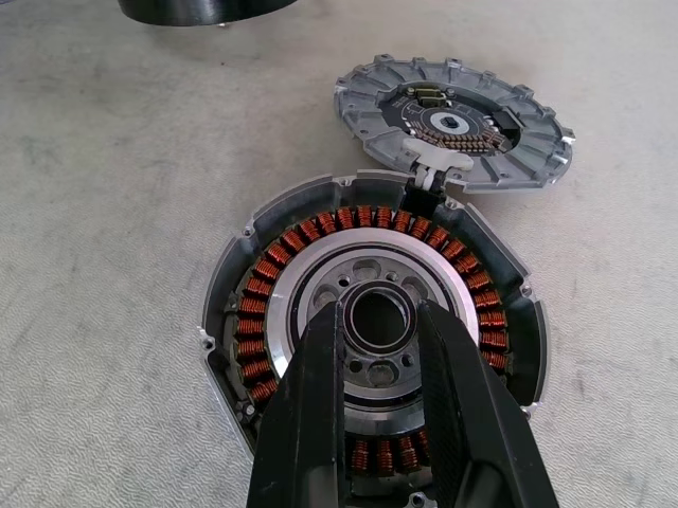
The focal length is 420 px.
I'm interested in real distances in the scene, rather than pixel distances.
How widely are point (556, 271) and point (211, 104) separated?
5.95 inches

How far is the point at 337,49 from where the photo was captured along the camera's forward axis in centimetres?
20.5

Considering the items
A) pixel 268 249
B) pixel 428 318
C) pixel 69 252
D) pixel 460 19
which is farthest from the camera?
pixel 460 19

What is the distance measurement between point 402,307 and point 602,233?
10.1 cm

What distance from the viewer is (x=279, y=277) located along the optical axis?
0.353 ft

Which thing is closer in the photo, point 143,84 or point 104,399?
point 104,399

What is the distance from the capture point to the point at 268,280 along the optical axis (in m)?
0.107

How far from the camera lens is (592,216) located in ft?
0.531

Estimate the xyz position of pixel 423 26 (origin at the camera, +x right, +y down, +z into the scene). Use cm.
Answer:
(4.8, -12.1, 22.3)

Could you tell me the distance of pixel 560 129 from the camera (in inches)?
6.10

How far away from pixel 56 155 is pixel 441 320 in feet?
0.512

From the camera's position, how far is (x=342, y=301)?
0.106 meters

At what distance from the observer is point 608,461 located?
0.114 meters

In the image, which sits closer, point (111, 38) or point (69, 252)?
point (69, 252)

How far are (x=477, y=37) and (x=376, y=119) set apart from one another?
118mm

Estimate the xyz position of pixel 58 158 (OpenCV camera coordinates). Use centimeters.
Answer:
(-10.5, -3.6, 15.7)

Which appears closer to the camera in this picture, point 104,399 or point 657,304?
point 104,399

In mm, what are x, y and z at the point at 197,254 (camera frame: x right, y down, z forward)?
(-46, 1, 140)

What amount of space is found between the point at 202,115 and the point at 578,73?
0.613ft

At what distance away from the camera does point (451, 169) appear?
130 mm

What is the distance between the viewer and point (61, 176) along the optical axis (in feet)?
0.501

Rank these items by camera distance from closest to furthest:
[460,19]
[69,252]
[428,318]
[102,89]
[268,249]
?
[428,318], [268,249], [69,252], [102,89], [460,19]

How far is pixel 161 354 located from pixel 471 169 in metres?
0.110
